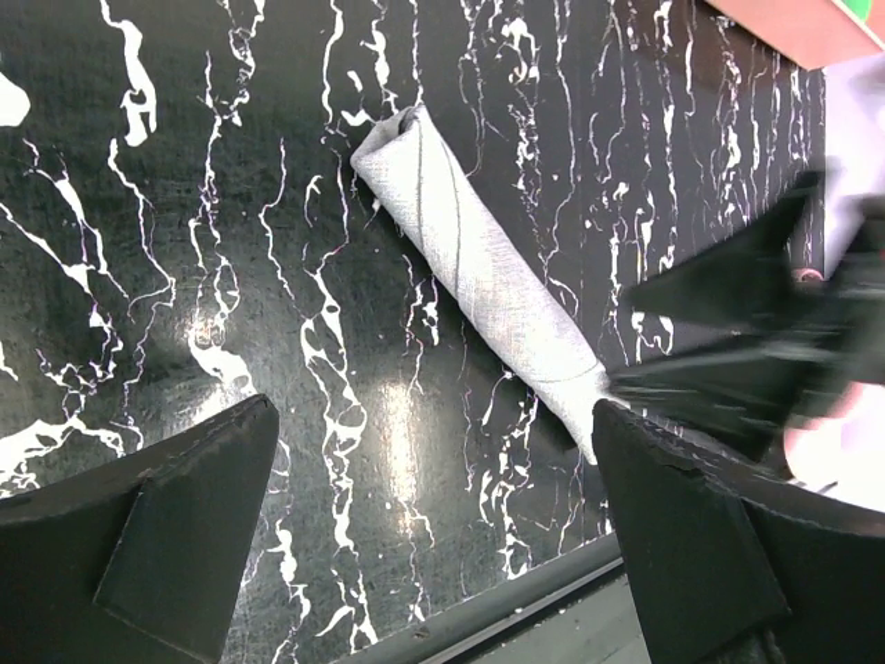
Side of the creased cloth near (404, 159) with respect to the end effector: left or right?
Should be left.
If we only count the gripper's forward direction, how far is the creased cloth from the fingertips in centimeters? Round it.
17 centimetres from the fingertips.
